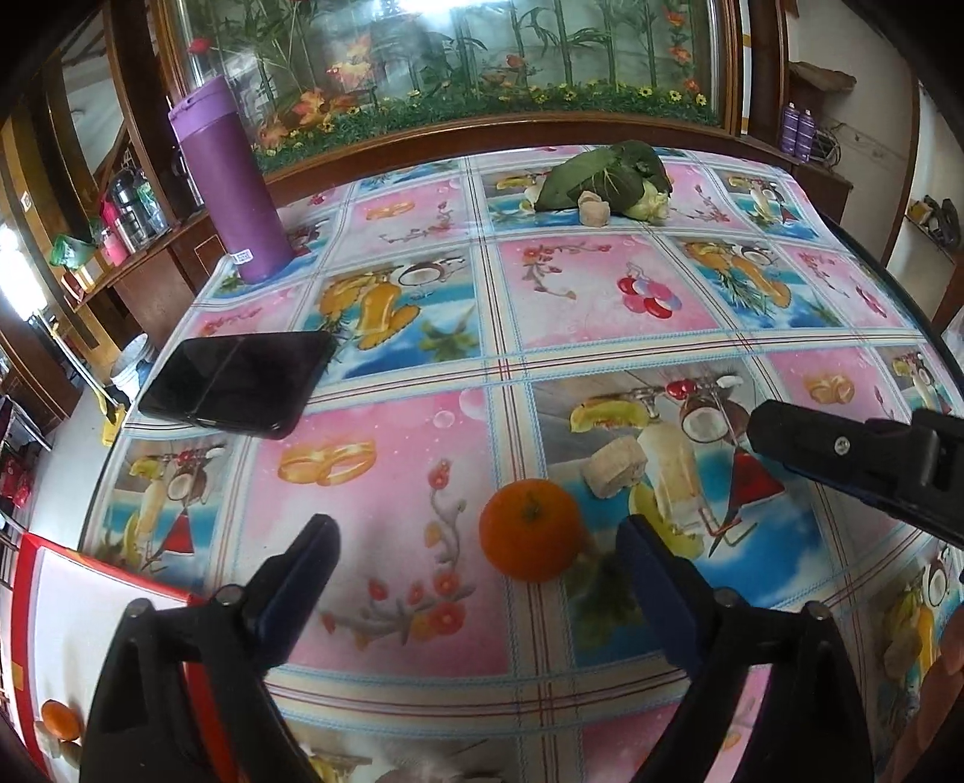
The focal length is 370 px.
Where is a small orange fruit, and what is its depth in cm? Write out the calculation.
Position in the image: (530, 526)
Edge pixels: (495, 567), (568, 493)
Size in pixels = √((568 − 495)² + (567 − 493)²) = 104 px
Actual size ≈ 3.3 cm
Distance = focal length × actual size ÷ size in pixels = 370 × 3.3 ÷ 104 = 11.7 cm
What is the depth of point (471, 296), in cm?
22.8
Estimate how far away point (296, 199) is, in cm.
94.5
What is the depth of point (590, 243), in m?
0.26
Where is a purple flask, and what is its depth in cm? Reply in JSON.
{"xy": [252, 237], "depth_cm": 27.4}
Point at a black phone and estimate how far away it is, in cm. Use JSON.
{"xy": [249, 384], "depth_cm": 19.4}
